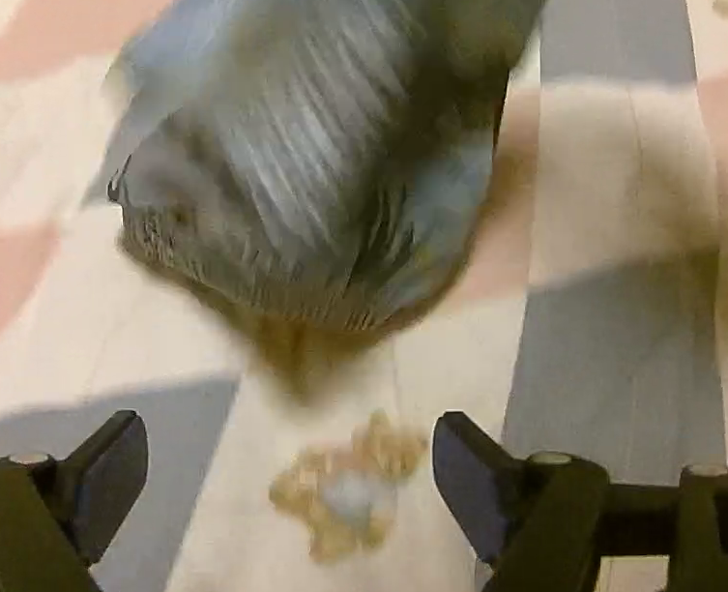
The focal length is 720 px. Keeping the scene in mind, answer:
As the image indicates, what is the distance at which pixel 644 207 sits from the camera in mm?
368

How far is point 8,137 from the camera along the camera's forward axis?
371mm

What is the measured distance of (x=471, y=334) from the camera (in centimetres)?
32.2

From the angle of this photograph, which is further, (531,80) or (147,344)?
(531,80)

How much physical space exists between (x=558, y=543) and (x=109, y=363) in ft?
0.848

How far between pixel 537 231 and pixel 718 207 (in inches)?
5.05

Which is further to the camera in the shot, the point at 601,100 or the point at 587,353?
the point at 601,100

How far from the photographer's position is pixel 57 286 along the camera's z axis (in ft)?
1.069

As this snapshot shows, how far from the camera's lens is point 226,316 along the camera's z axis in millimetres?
321

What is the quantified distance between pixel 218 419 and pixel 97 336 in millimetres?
71

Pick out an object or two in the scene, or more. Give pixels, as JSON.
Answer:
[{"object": "blue animal-print garment", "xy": [336, 70]}]

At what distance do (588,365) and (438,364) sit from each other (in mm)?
70

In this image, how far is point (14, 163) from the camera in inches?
14.28

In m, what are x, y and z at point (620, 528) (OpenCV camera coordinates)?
(0.035, 0.031, 0.090)

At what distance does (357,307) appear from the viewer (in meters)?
0.275

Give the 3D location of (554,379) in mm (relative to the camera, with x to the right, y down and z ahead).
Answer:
(85, 38, 314)

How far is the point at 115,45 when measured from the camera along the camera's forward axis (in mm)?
416

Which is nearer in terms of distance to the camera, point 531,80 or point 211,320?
point 211,320
